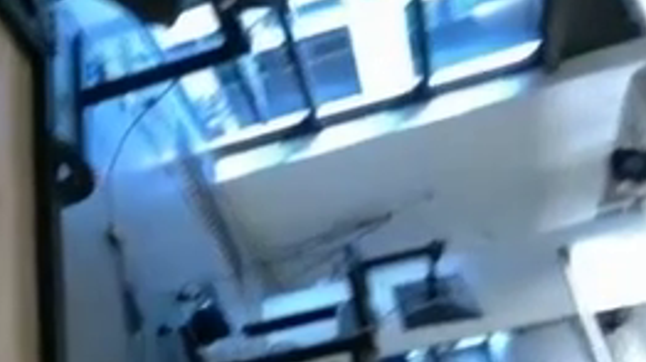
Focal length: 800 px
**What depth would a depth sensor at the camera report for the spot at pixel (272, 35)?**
4.80 m.

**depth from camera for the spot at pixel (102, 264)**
3.28 m.

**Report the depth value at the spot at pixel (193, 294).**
4.38 m.

